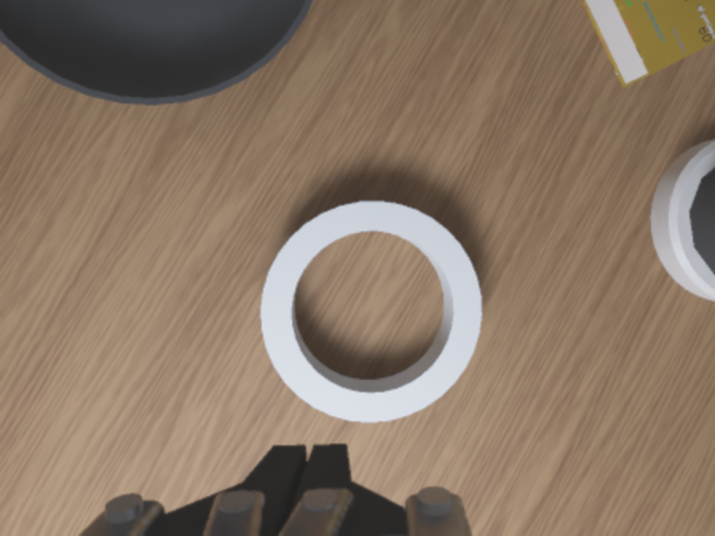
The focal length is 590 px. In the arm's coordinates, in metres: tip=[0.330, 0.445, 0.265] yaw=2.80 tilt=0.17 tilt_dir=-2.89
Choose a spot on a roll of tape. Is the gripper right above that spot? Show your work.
Roll of tape: at (401, 385)
Spot straight below the gripper: (324, 325)
Gap right in the image ~ 0.035 m
Gap up in the image ~ -0.027 m
Image right, in the arm's axes = (cos(yaw), sin(yaw)) = (cos(2.80), sin(2.80)) = (-0.942, 0.335)
Image up, in the arm's axes = (-sin(yaw), cos(yaw)) = (-0.335, -0.942)
Move = gap right * image right + gap up * image up = 0.035 * (-0.942, 0.335) + (-0.027) * (-0.335, -0.942) = (-0.024, 0.037) m
New position = tip + move = (0.330, 0.445) + (-0.024, 0.037) = (0.306, 0.482) m
Length of the move = sqrt((-0.024)**2 + 0.037**2) = 0.044 m
Lined up (within 0.02 m)? 0.044 >= 0.02, so no
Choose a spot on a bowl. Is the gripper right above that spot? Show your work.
Bowl: at (155, 3)
Spot straight below the gripper: (324, 325)
Gap right in the image ~ -0.075 m
Gap up in the image ~ 0.158 m
Image right, in the arm's axes = (cos(yaw), sin(yaw)) = (cos(2.80), sin(2.80)) = (-0.942, 0.335)
Image up, in the arm's axes = (-sin(yaw), cos(yaw)) = (-0.335, -0.942)
Move = gap right * image right + gap up * image up = -0.075 * (-0.942, 0.335) + 0.158 * (-0.335, -0.942) = (0.018, -0.174) m
New position = tip + move = (0.330, 0.445) + (0.018, -0.174) = (0.348, 0.271) m
Length of the move = sqrt(0.018**2 + (-0.174)**2) = 0.175 m
Lined up (within 0.02 m)? 0.175 >= 0.02, so no
